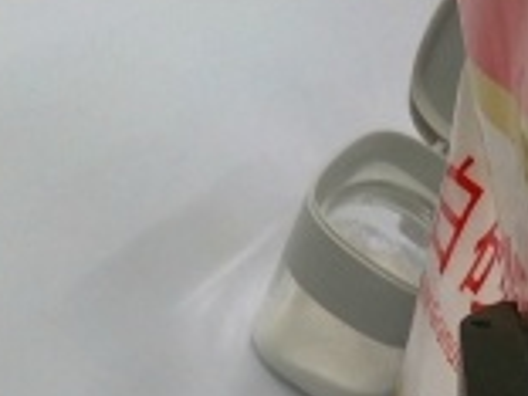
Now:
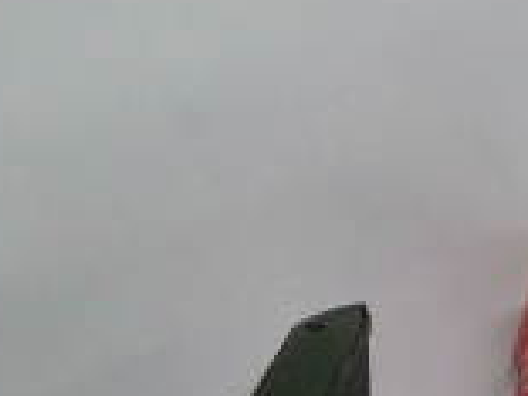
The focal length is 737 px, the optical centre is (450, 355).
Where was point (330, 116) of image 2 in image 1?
out of view
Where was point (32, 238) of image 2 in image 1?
out of view
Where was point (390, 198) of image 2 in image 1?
out of view
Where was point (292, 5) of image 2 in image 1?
out of view
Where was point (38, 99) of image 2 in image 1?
out of view
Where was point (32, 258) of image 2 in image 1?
out of view
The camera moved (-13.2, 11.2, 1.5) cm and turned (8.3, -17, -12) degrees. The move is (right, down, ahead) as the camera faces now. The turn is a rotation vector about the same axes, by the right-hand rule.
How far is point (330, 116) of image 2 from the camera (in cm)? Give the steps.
Match in image 1: out of view, so can't triangulate
Depth by eye ≈ 28.6 cm
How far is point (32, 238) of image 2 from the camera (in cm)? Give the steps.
Match in image 1: out of view, so can't triangulate
Depth by eye ≈ 22.0 cm
